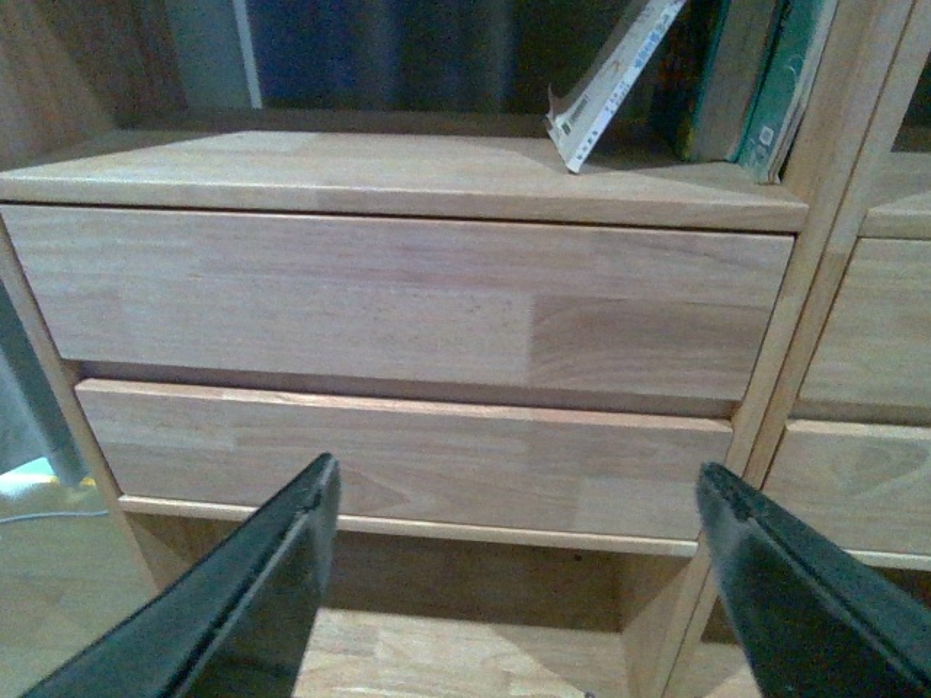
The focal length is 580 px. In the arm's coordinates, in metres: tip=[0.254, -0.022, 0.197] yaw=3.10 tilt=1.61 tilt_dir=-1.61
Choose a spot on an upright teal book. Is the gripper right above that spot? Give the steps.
Upright teal book: pixel (786, 80)
Spot straight below the gripper: (501, 642)
Offset right in the image ~ 0.204 m
Offset up in the image ~ 0.341 m
Image right, in the arm's axes = (cos(yaw), sin(yaw)) = (cos(3.10), sin(3.10)) = (-0.999, 0.042)
Image up, in the arm's axes = (-sin(yaw), cos(yaw)) = (-0.042, -0.999)
Move = offset right * image right + offset up * image up = 0.204 * (-0.999, 0.042) + 0.341 * (-0.042, -0.999) = (-0.218, -0.332) m
Goal = tip + move = (0.254, -0.022) + (-0.218, -0.332) = (0.036, -0.354) m
Distance to move = sqrt((-0.218)**2 + (-0.332)**2) = 0.397 m
Lined up (within 0.02 m)? 0.397 >= 0.02, so no
